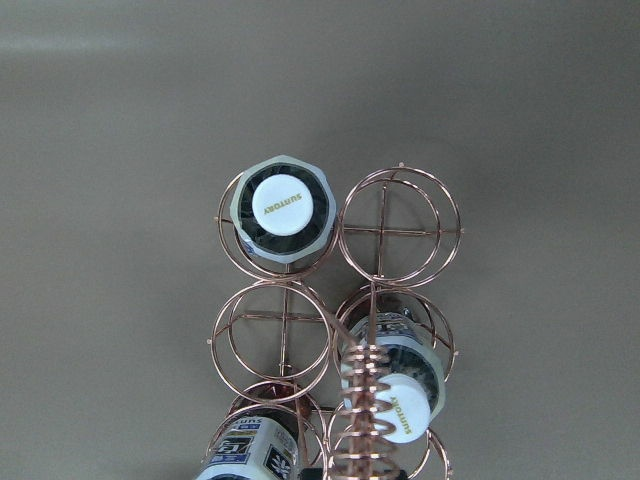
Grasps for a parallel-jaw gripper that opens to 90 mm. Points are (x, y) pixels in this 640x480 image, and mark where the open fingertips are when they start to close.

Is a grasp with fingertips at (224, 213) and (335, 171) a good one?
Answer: Yes

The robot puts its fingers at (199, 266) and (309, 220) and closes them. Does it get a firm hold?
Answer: No

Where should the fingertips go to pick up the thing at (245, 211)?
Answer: [[236, 253], [338, 169]]

